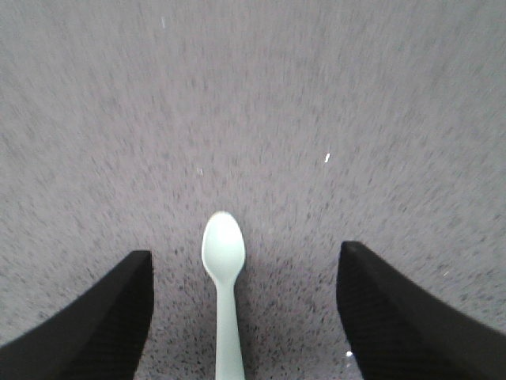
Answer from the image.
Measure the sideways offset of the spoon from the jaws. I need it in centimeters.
left 1.2
